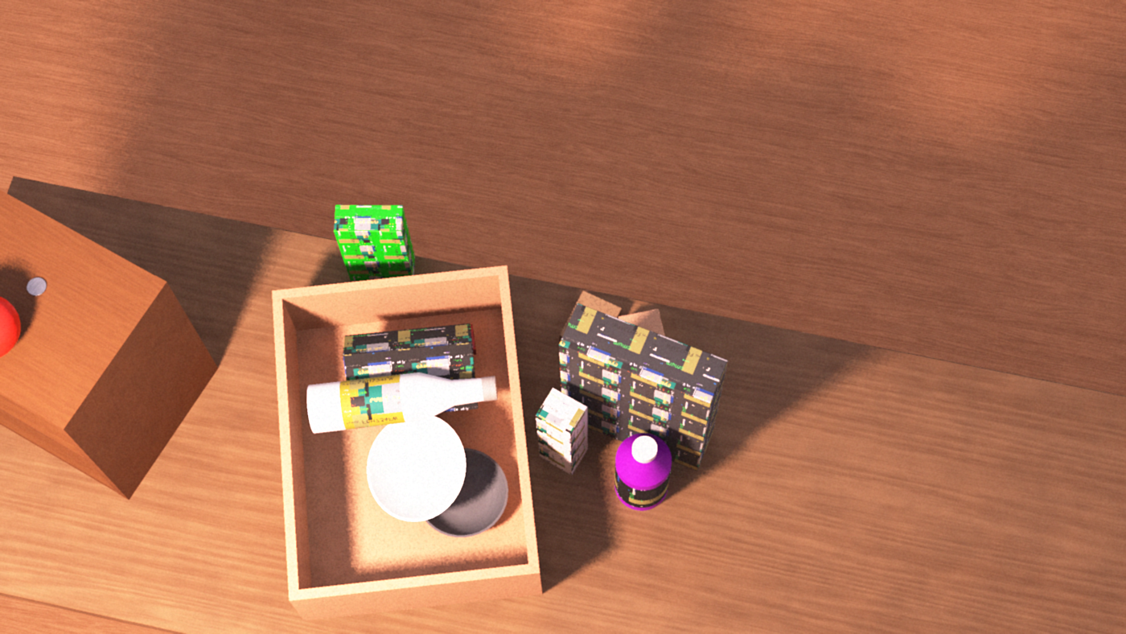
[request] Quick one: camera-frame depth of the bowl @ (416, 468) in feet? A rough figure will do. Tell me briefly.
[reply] 7 feet, roughly.
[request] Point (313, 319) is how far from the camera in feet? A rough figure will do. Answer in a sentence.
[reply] It's 8 feet away.
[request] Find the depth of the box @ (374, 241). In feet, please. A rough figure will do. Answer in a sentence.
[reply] I'd estimate 7 feet.
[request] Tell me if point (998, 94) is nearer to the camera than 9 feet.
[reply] no
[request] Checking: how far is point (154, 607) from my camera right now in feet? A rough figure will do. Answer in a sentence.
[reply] Its depth is about 7 feet.
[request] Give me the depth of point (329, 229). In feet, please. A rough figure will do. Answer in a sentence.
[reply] It's about 11 feet away.
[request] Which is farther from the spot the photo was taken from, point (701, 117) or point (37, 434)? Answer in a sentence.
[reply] That would be point (701, 117).
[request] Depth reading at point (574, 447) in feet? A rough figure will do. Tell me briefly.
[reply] Maybe 7 feet.
